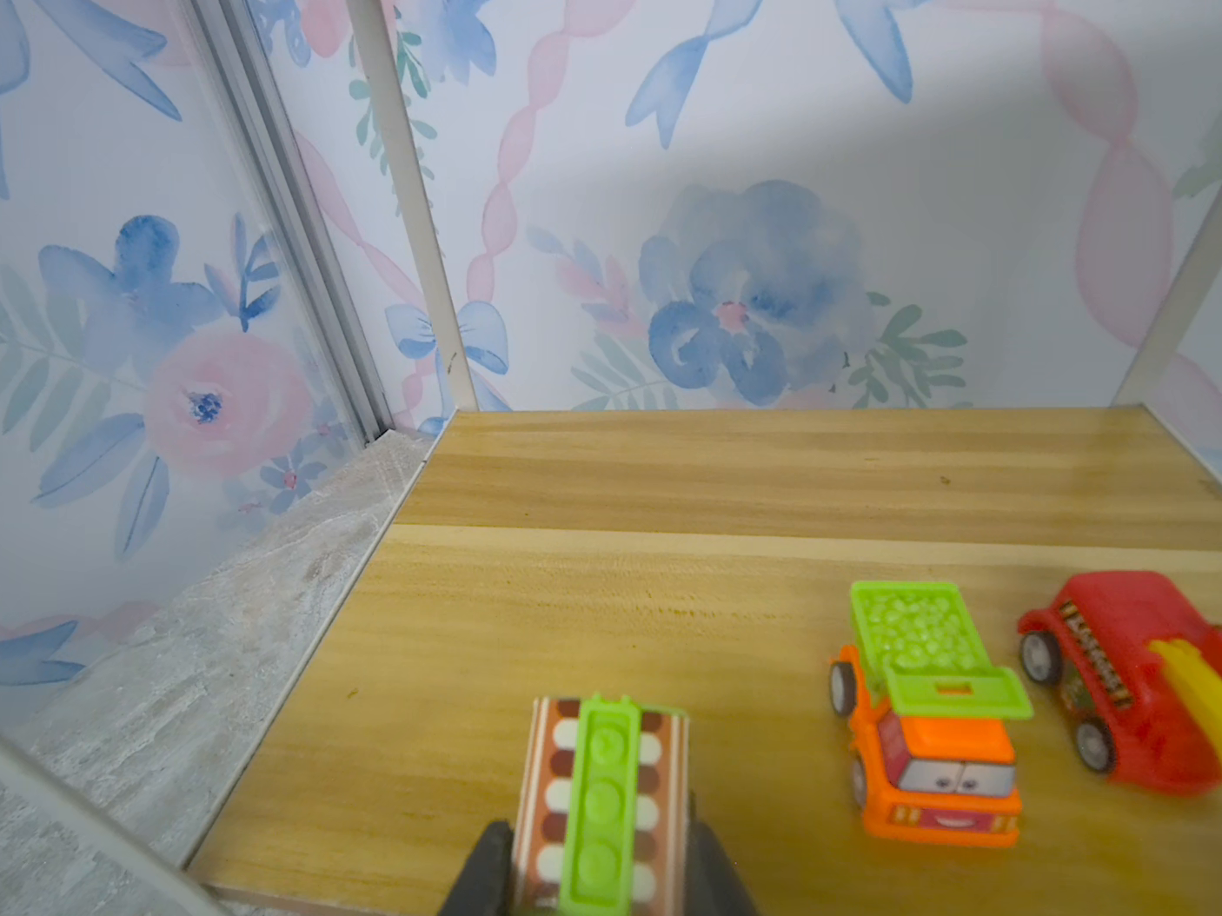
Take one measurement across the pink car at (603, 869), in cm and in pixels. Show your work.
True size ≈ 2.4 cm
Endpoints: (513, 869), (683, 869)
Size in the image = 683 − 513 = 170 px
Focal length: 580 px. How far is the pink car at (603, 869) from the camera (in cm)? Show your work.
Distance from the camera = focal length × true size ÷ size in the image = 580 × 2.4 ÷ 170 = 8.2 cm
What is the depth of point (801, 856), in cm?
12.8
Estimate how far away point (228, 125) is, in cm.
46.6
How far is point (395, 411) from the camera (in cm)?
63.7
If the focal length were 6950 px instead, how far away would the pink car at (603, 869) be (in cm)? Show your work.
Distance from the camera = focal length × true size ÷ size in the image = 6950 × 2.4 ÷ 170 = 98.1 cm
